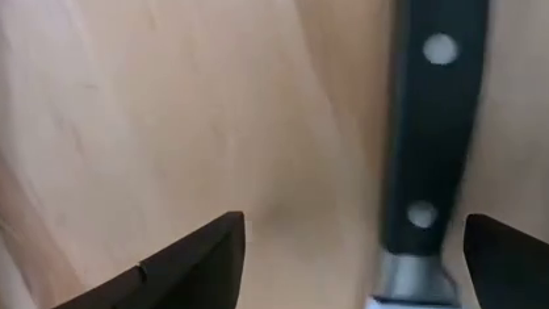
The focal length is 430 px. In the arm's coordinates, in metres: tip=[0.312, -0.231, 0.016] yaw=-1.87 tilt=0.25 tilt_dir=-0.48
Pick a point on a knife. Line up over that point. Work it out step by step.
Knife: pixel (413, 308)
Going straight down, the gripper lands at: (355, 235)
Offset right in the picture ≈ 0.014 m
Offset up in the picture ≈ -0.017 m
Picture right, in the arm's axes = (cos(yaw), sin(yaw)) = (cos(-1.87), sin(-1.87)) = (-0.295, -0.956)
Picture up, in the arm's axes = (-sin(yaw), cos(yaw)) = (0.956, -0.295)
Move = offset right * picture right + offset up * picture up = 0.014 * (-0.295, -0.956) + (-0.017) * (0.956, -0.295) = (-0.020, -0.008) m
New position = tip + move = (0.312, -0.231) + (-0.020, -0.008) = (0.292, -0.239) m
Length of the move = sqrt((-0.020)^2 + (-0.008)^2) = 0.022 m
Lined up to begin with (within 0.02 m)? 0.022 >= 0.02, so no
